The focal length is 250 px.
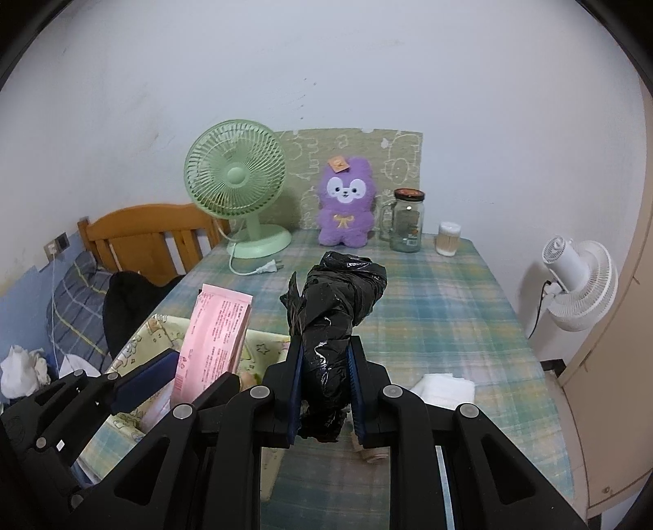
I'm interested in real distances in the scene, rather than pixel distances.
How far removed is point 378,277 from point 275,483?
0.233m

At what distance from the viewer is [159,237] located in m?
0.783

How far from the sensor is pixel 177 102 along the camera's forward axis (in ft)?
1.703

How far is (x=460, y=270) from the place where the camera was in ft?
1.647

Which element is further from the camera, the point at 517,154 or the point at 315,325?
the point at 517,154

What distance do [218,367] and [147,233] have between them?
0.930m

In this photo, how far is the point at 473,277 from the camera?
18.83 inches

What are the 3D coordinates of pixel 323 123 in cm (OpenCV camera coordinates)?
(-0.2, -39.4, 54.2)

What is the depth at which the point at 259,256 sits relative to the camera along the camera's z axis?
0.591 metres

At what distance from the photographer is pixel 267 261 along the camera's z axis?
573mm

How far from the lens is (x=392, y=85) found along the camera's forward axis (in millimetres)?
456

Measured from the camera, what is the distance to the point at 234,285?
49.7cm

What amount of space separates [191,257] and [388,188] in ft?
2.260

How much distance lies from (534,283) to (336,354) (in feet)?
3.078

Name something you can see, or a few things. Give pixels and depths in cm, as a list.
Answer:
- black bag (335, 310): 11.0 cm

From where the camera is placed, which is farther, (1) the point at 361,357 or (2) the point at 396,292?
(2) the point at 396,292

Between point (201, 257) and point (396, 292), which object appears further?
point (201, 257)

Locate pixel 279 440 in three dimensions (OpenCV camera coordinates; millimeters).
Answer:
(-14, 50, 66)
